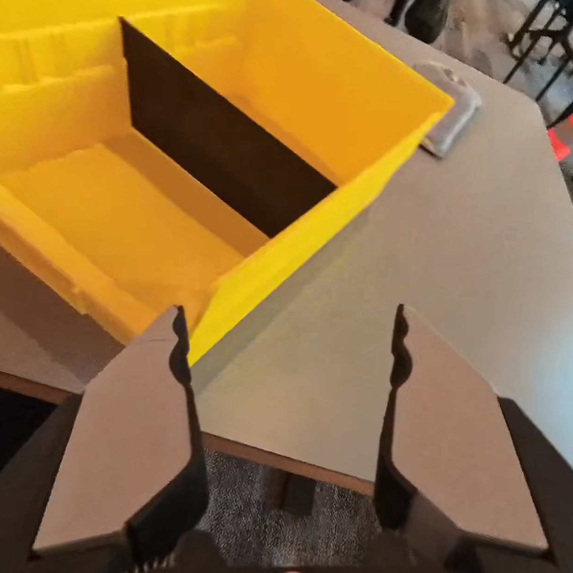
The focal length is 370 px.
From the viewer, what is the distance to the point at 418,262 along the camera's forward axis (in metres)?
0.354

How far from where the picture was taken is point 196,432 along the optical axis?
0.075 metres

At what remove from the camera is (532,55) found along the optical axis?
12.919 feet

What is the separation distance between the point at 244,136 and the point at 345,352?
6.39 inches

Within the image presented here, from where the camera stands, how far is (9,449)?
300 mm

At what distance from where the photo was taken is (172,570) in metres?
0.047

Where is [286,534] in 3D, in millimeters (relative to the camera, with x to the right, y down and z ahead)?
(1, 599, 815)

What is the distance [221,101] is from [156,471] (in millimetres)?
249

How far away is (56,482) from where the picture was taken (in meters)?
0.065

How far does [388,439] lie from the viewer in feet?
0.242

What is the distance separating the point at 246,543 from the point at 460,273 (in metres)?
0.779

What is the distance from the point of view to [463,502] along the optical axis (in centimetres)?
6.0

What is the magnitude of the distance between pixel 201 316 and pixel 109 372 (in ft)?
0.233

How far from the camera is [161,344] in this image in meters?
0.106

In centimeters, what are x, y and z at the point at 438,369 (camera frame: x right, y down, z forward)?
(4.0, 2.3, 9.5)

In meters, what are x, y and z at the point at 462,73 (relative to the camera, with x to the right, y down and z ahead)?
(0.294, -0.343, 0.683)
